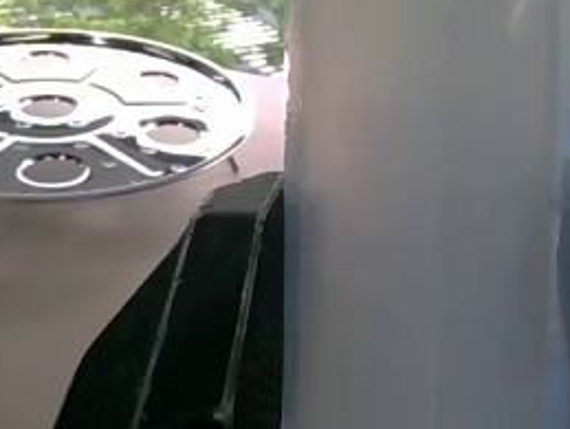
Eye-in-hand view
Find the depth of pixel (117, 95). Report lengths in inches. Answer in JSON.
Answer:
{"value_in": 17.8}
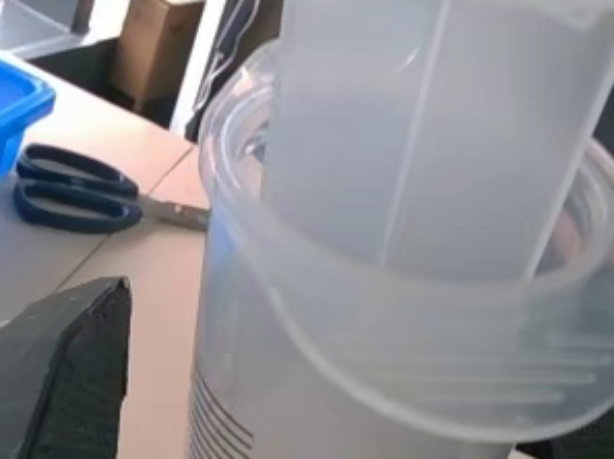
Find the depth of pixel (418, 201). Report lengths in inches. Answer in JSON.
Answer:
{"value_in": 2.8}
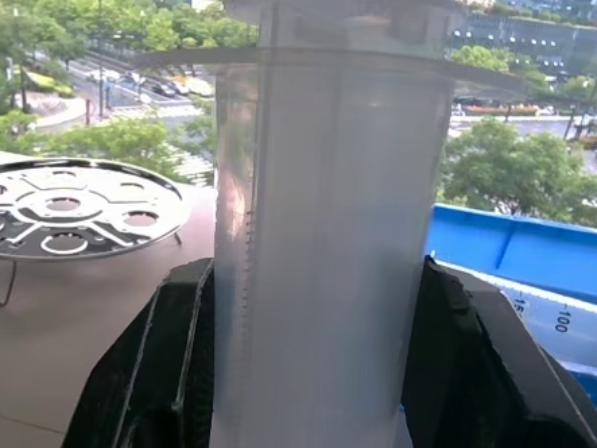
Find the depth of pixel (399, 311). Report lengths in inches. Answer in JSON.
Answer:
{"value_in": 3.3}
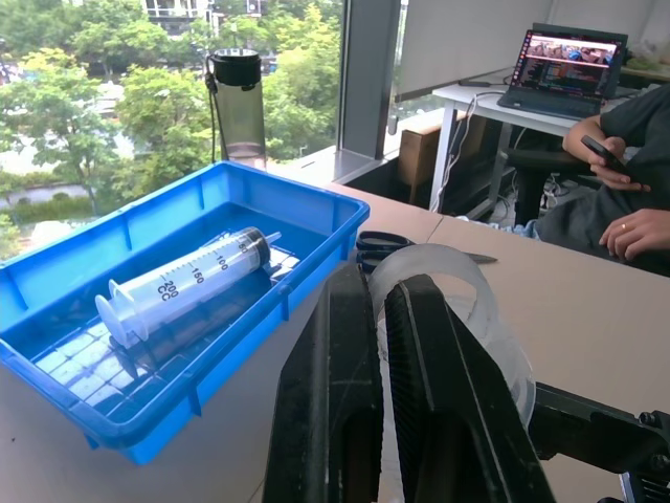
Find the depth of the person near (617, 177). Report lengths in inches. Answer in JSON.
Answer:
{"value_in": 34.7}
